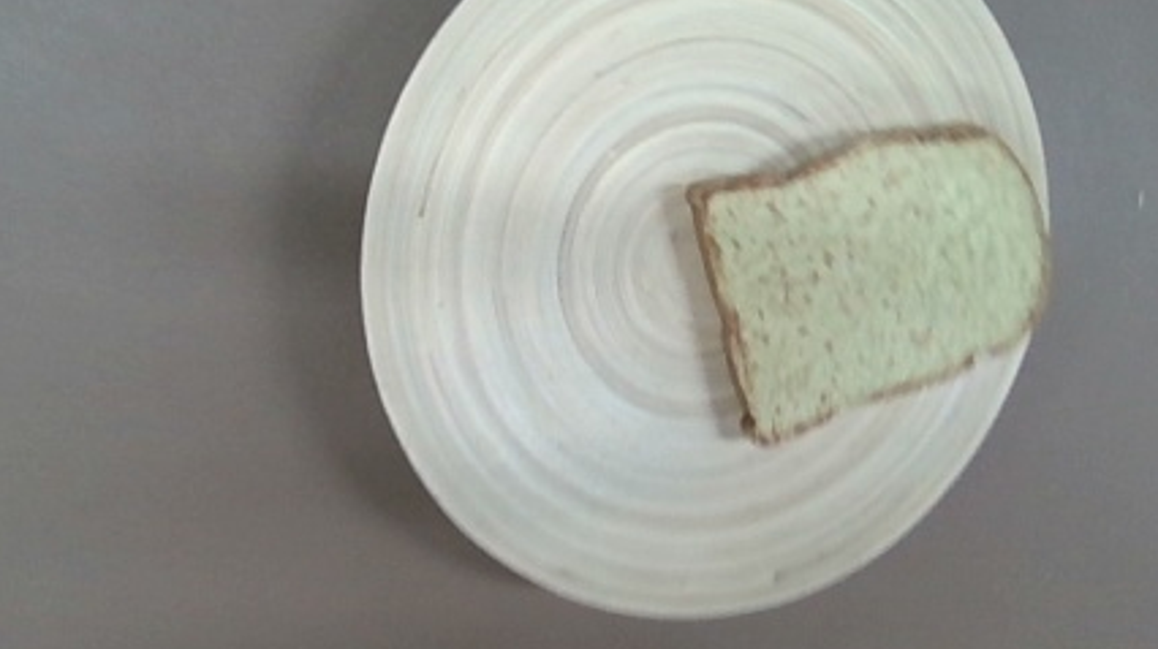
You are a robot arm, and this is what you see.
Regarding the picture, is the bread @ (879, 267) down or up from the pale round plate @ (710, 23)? down
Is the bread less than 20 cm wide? yes
